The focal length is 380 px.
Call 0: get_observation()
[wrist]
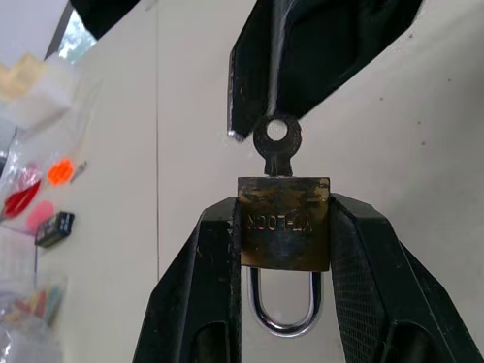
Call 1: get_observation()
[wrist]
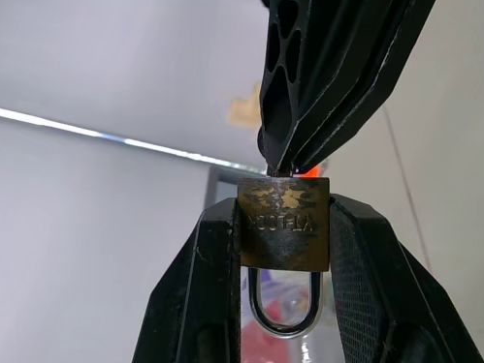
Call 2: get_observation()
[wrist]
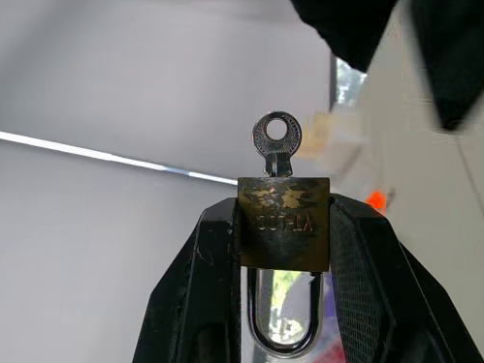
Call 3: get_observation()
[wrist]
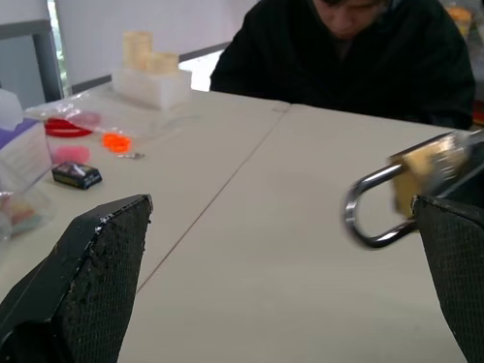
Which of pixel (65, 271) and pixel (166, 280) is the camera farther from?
Pixel (166, 280).

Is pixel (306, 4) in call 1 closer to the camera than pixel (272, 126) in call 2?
Yes.

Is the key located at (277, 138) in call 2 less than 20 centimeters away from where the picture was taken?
Yes.

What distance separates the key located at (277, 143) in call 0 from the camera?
Approx. 10.0 centimeters.

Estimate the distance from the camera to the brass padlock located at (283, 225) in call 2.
Approx. 9.4 centimeters.

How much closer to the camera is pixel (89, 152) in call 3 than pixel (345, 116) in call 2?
18.1 centimeters.

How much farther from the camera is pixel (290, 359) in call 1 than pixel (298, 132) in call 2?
22.4 centimeters.

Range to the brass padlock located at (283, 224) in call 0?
Approx. 9.5 centimeters.

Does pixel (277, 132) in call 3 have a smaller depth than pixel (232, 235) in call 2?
No.

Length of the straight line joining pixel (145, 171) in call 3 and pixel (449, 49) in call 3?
Approx. 69.7 centimeters.

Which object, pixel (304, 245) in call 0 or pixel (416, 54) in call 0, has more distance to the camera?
Pixel (416, 54) in call 0.

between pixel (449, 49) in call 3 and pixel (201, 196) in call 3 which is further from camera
Pixel (449, 49) in call 3.

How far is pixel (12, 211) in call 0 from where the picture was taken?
Approx. 50.7 centimeters.

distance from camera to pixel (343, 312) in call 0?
Approx. 8.2 centimeters.

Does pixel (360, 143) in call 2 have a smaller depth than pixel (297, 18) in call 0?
No.

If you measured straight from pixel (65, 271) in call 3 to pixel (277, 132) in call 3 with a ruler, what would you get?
Approx. 53.5 centimeters.

